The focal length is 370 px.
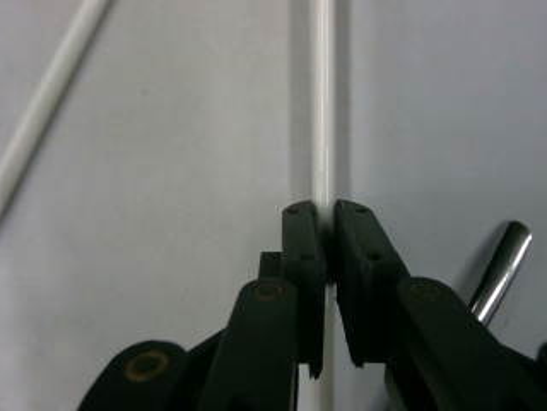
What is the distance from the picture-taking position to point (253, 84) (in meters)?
0.118

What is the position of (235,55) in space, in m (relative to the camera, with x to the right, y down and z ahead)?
(-0.012, -0.048, 0.119)

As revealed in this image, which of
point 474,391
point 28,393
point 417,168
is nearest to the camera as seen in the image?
point 474,391

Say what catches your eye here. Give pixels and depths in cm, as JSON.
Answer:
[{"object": "thin white plastic stick", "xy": [322, 103], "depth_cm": 11.6}, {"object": "shiny metal handle", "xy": [499, 271], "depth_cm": 10.8}]

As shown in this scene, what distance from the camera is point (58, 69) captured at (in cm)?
12.7

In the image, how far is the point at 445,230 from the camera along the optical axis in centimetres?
11.3

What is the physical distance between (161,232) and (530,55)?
0.128 metres

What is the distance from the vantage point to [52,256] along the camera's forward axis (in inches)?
5.21

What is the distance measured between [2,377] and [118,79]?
114 mm

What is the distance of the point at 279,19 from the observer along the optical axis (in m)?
0.116

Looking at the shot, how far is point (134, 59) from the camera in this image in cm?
12.3

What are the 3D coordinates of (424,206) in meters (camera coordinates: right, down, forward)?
(0.048, 0.000, 0.114)

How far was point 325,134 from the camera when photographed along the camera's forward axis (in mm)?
116

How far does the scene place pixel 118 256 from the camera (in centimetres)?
12.9

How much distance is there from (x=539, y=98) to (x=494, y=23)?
0.026 m

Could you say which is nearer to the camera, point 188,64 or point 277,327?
point 277,327

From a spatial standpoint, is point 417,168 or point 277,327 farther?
point 417,168

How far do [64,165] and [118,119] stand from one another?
2.5 centimetres
